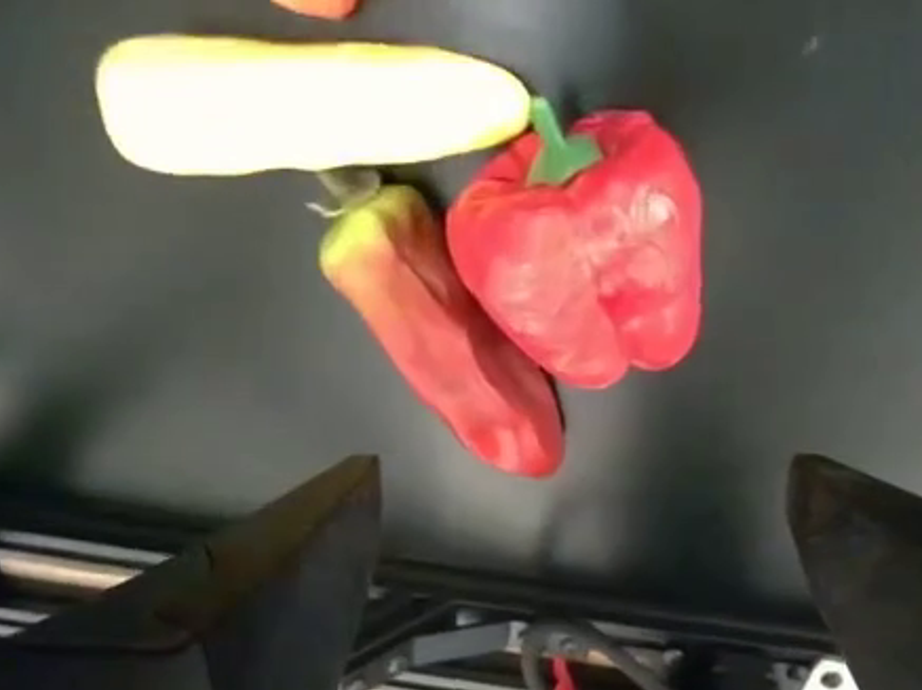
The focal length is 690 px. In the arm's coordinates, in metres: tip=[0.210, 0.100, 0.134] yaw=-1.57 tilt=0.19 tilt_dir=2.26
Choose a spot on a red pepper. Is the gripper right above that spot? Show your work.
Red pepper: pixel (574, 214)
Spot straight below the gripper: (622, 304)
Gap right in the image ≈ -0.013 m
Gap up in the image ≈ 0.024 m
Image right, in the arm's axes = (cos(yaw), sin(yaw)) = (cos(-1.57), sin(-1.57)) = (0.001, -1.000)
Image up, in the arm's axes = (-sin(yaw), cos(yaw)) = (1.000, 0.001)
Move = gap right × image right + gap up × image up = -0.013 × (0.001, -1.000) + 0.024 × (1.000, 0.001) = (0.024, 0.013) m
New position = tip + move = (0.210, 0.100) + (0.024, 0.013) = (0.234, 0.113) m
Distance to move = √(0.024² + 0.013²) = 0.027 m
Lined up (within 0.02 m)? 0.027 ≥ 0.02, so no
